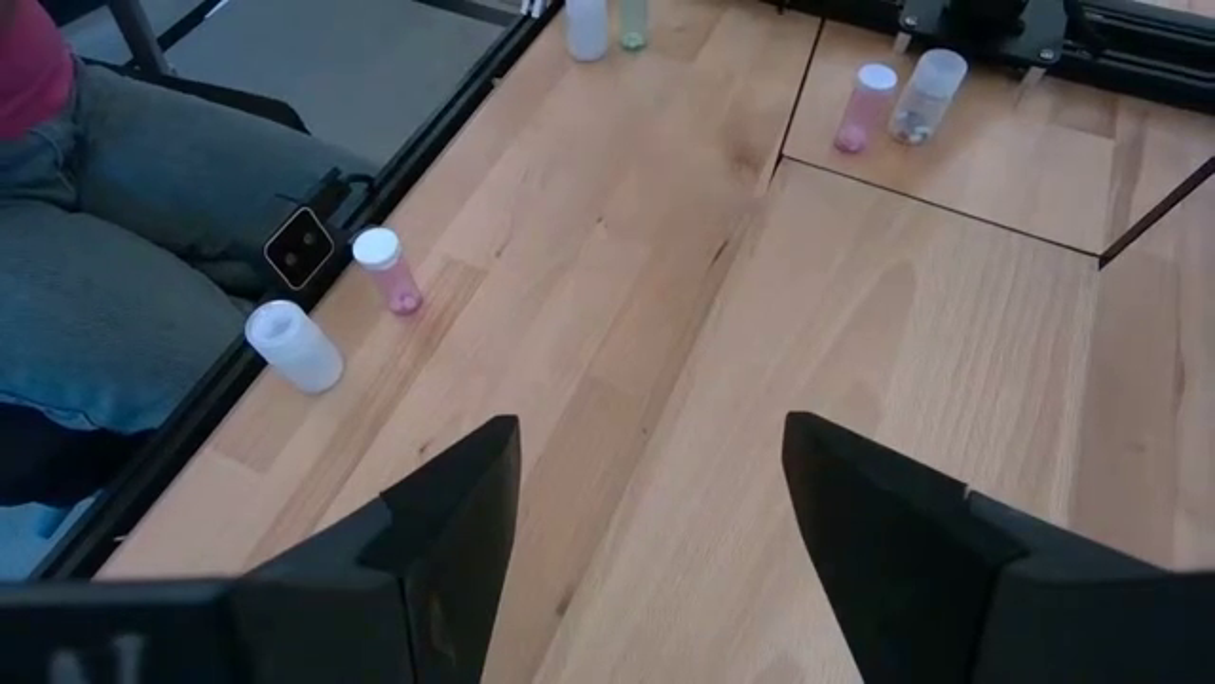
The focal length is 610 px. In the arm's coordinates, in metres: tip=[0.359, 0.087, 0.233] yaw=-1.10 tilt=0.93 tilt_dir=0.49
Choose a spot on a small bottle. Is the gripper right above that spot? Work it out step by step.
Small bottle: pixel (876, 84)
Going straight down, the gripper lands at: (643, 612)
Offset right in the picture ≈ 0.170 m
Offset up in the picture ≈ 0.329 m
Picture right, in the arm's axes = (cos(yaw), sin(yaw)) = (cos(-1.10), sin(-1.10)) = (0.454, -0.891)
Picture up, in the arm's axes = (-sin(yaw), cos(yaw)) = (0.891, 0.454)
Move = offset right × picture right + offset up × picture up = 0.170 × (0.454, -0.891) + 0.329 × (0.891, 0.454) = (0.370, -0.002) m
Target = tip + move = (0.359, 0.087) + (0.370, -0.002) = (0.729, 0.085) m
Distance to move = √(0.370² + (-0.002)²) = 0.370 m
Lined up (within 0.02 m)? 0.370 ≥ 0.02, so no
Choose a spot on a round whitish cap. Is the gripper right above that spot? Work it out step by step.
Round whitish cap: pixel (376, 244)
Going straight down, the gripper lands at: (643, 612)
Offset right in the picture ≈ -0.152 m
Offset up in the picture ≈ 0.196 m
Picture right, in the arm's axes = (cos(yaw), sin(yaw)) = (cos(-1.10), sin(-1.10)) = (0.454, -0.891)
Picture up, in the arm's axes = (-sin(yaw), cos(yaw)) = (0.891, 0.454)
Move = offset right × picture right + offset up × picture up = -0.152 × (0.454, -0.891) + 0.196 × (0.891, 0.454) = (0.106, 0.224) m
Target = tip + move = (0.359, 0.087) + (0.106, 0.224) = (0.465, 0.311) m
Distance to move = √(0.106² + 0.224²) = 0.248 m
Lined up (within 0.02 m)? 0.248 ≥ 0.02, so no
